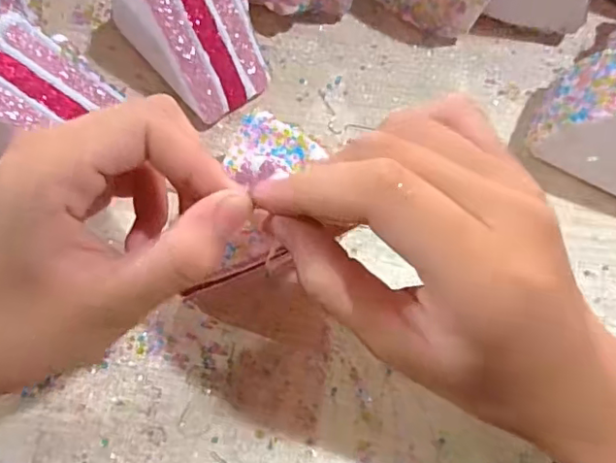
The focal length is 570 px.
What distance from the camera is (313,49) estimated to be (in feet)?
1.092

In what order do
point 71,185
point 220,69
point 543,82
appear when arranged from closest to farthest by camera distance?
point 71,185 → point 220,69 → point 543,82

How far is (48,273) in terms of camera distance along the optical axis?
6.51 inches

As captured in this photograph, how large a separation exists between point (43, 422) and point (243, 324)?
0.097m

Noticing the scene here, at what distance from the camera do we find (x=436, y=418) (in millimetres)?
277

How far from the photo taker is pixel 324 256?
0.588 ft

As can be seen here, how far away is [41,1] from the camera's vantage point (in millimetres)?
302

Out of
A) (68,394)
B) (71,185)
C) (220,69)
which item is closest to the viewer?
(71,185)

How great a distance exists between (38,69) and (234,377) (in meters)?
0.166

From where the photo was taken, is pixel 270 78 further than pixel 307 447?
Yes

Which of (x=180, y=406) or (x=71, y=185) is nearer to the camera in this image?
(x=71, y=185)

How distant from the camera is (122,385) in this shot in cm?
25.8

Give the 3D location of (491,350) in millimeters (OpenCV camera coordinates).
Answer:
(49, 32, 165)

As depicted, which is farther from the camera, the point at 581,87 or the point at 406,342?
the point at 581,87

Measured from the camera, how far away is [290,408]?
10.53 inches

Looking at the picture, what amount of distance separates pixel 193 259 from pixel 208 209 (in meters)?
0.016

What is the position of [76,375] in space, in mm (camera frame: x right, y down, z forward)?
(-105, 64, 255)

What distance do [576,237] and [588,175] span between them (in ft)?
0.109

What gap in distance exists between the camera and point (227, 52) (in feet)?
0.953

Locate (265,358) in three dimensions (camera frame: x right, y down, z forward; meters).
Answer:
(-0.021, 0.058, 0.272)

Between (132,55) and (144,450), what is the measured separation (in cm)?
20.8

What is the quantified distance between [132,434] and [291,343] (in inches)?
3.20

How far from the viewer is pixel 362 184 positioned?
0.158 m
